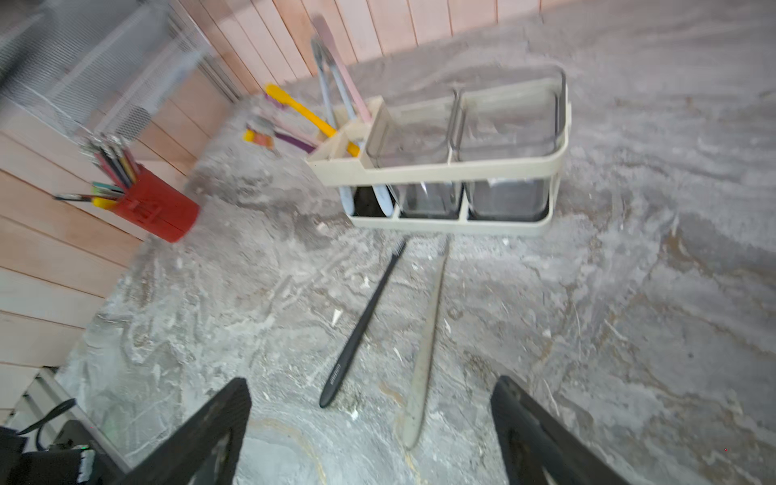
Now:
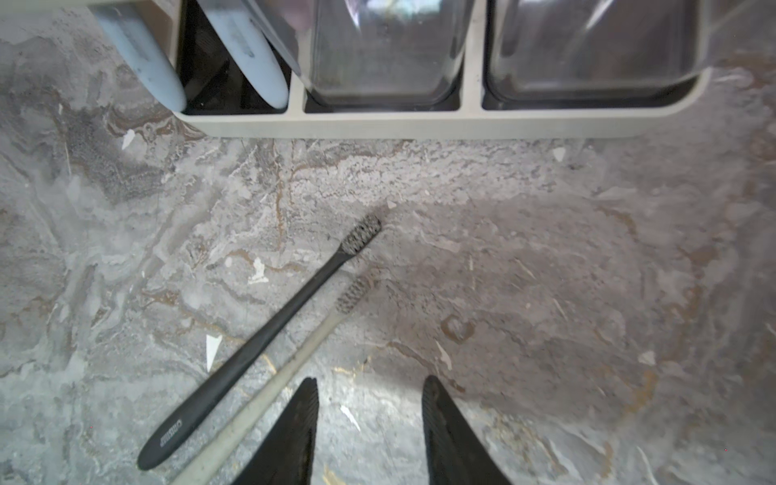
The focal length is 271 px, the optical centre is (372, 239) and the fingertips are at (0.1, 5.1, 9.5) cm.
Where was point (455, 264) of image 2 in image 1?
[456, 284]
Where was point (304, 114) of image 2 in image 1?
[398, 219]
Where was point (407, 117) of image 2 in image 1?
[438, 222]
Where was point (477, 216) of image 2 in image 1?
[468, 264]
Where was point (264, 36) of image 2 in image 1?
[389, 192]
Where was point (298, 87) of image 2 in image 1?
[397, 209]
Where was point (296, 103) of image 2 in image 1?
[395, 215]
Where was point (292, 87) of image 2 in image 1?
[395, 208]
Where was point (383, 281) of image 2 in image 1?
[422, 290]
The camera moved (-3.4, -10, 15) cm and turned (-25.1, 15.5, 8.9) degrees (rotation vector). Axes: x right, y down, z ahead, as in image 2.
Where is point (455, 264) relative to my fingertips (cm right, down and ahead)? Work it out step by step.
Match in image 1: (456, 284)
Lens distortion: small
With the camera's turn undone = (456, 284) rotated by (25.1, -15.5, -8.9) degrees = (377, 156)
Disparity in y = 156 - 264 = -108 px
Pixels from centre = 156 - 239 = -83 px
Depth = (focal length * move down - pixels from centre * move ahead) / disparity = (271 * (-10) - (-83) * 15) / (-108) = (-2710 - (-1245)) / (-108) = -1465 / (-108) = 13.6 cm
Right of the camera = (x - centre x) * depth / focal length = (455 - 372) * 13.6 / 271 = 4.2 cm
Down from the camera = (y - centre y) * depth / focal length = (264 - 239) * 13.6 / 271 = 1.3 cm
From the fingertips = (right, down, depth) - fingertips = (4.2, 1.3, 13.6) - (0.1, 5.1, 9.5) = (4.1, -3.8, 4.1) cm
Would closing now pinch that exact spot? no
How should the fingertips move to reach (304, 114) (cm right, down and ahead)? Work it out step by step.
Match in image 1: (398, 219)
Lens distortion: small, but non-square pixels can throw off triangulation
Estimated depth: about 12.9 cm
Right of the camera: about -3.2 cm
Down from the camera: about -5.5 cm
From the fingertips = (right, down, depth) - fingertips = (-3.2, -5.5, 12.9) - (0.1, 5.1, 9.5) = (-3.3, -10.6, 3.4) cm
Would closing now pinch that exact spot? no
